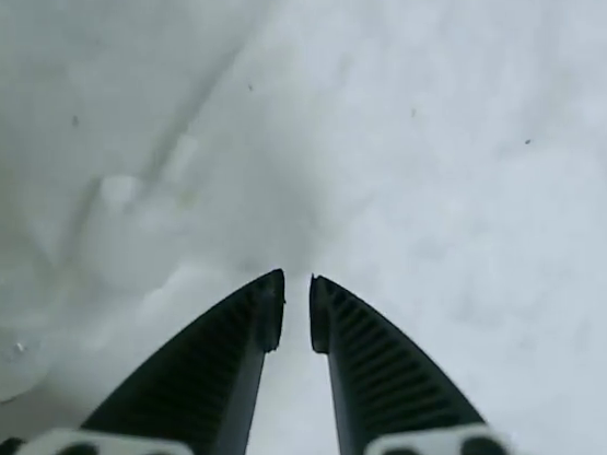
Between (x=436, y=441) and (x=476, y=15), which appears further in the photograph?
(x=476, y=15)

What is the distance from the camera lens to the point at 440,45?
0.116m

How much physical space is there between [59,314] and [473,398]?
12.1cm

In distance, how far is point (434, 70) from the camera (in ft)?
0.385

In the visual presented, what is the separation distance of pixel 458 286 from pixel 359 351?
4.6cm

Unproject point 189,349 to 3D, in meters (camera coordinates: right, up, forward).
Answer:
(-0.024, -0.025, 0.103)

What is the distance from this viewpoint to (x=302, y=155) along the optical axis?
124 mm

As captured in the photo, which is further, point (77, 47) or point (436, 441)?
point (77, 47)

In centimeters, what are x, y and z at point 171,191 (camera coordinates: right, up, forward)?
(-3.4, 0.9, 12.7)

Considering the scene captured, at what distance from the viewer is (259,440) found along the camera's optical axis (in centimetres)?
15.1

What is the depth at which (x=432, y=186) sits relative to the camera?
126mm

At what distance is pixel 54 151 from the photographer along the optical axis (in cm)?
12.5

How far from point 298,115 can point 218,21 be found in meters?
0.028

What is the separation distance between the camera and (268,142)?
0.123 metres

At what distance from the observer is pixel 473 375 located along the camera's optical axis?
0.472 feet

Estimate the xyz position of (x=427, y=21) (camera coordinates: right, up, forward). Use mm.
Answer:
(29, 48, 114)

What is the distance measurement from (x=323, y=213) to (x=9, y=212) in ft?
0.263

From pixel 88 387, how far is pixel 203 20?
0.350ft

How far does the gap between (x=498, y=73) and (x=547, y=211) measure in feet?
0.126

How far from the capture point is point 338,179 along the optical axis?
12.6 centimetres
